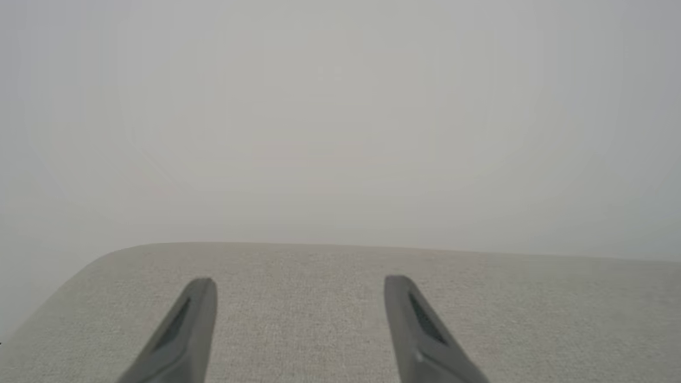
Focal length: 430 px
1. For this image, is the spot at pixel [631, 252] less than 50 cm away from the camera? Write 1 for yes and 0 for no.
0
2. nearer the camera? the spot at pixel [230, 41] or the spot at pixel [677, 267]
the spot at pixel [677, 267]
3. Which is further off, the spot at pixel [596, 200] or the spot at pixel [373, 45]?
the spot at pixel [596, 200]
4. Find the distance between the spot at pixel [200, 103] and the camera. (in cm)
approximately 61 cm
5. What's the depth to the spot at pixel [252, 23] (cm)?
approximately 57 cm
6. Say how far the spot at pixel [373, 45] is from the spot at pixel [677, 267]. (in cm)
approximately 44 cm
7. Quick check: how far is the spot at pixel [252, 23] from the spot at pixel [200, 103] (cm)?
approximately 13 cm
